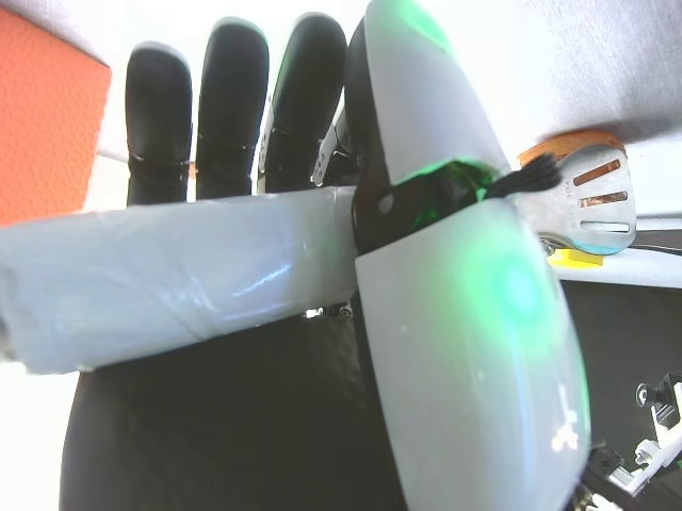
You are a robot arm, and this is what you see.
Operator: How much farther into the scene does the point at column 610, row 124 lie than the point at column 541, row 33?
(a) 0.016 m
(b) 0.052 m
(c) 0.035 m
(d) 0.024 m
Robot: c
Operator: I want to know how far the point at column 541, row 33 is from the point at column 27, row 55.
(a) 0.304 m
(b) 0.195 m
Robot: b
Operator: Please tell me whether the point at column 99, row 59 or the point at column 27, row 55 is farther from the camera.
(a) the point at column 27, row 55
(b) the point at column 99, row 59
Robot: b
